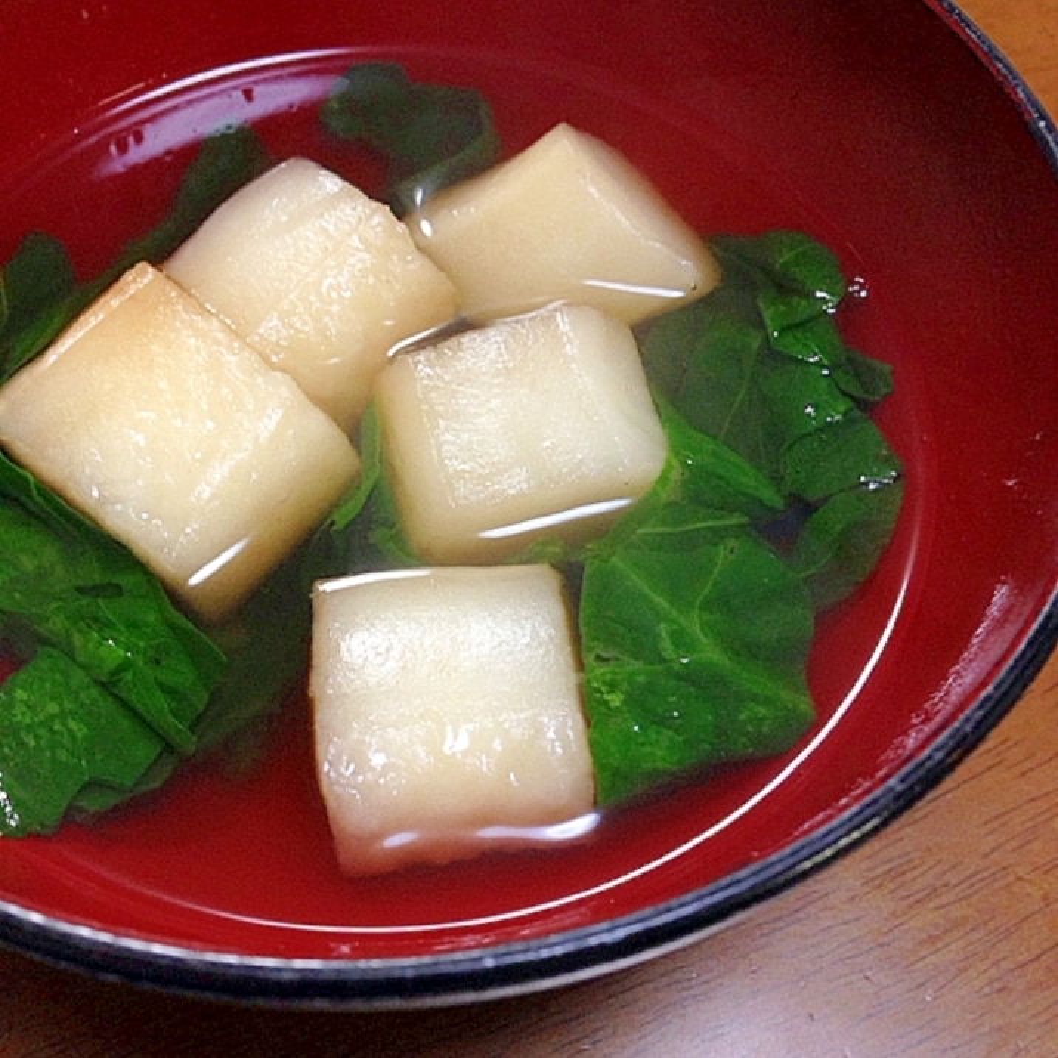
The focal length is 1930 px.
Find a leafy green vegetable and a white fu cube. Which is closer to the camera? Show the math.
Leafy green vegetable: pixel (692, 627), depth ≈ 16.0 cm
White fu cube: pixel (565, 234), depth ≈ 18.3 cm
Depths: 16.0 < 18.3
Closer: leafy green vegetable
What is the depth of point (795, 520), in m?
0.17
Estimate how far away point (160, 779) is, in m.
0.16
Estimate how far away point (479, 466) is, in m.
0.17
